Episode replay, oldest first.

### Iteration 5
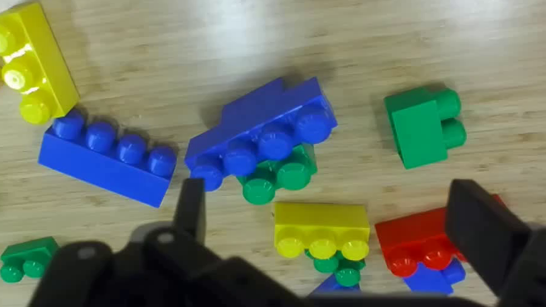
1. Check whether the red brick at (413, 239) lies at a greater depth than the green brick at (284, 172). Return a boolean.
True
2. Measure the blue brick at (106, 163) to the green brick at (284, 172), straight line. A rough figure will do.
~187 millimeters
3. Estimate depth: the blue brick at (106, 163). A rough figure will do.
~424 millimeters

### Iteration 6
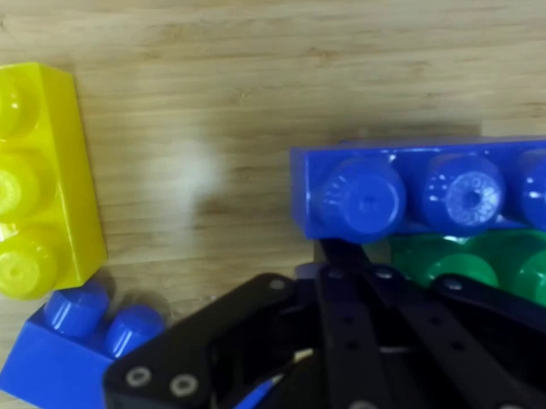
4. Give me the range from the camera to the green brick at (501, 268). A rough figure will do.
~163 millimeters
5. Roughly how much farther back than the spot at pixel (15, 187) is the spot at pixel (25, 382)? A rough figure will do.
~38 millimeters
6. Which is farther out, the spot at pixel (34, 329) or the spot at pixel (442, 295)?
The spot at pixel (34, 329)
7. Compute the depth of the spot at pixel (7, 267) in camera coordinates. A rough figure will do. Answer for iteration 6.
~160 millimeters
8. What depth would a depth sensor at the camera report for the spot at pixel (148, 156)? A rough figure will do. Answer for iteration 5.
~445 millimeters
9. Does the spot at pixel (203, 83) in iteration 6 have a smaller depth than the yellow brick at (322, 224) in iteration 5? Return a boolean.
True
